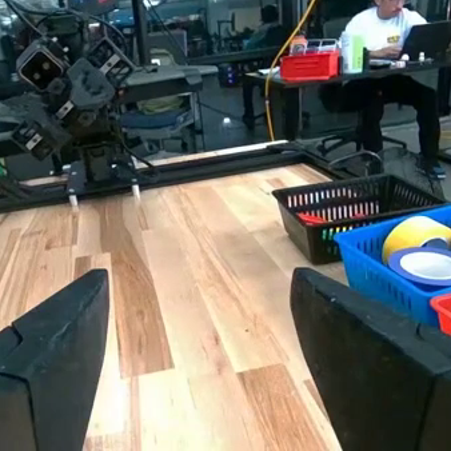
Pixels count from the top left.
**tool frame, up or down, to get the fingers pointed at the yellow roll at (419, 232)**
down

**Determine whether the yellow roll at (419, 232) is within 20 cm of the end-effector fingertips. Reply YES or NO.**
NO

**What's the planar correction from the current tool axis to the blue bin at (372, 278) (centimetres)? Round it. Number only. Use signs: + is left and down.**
(-16, 12)

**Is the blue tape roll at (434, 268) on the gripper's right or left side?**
right

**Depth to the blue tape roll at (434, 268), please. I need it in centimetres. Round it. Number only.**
33

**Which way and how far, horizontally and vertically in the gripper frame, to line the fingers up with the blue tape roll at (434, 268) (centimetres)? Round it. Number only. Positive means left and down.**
(-20, 10)

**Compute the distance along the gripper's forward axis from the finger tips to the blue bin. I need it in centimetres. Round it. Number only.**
22

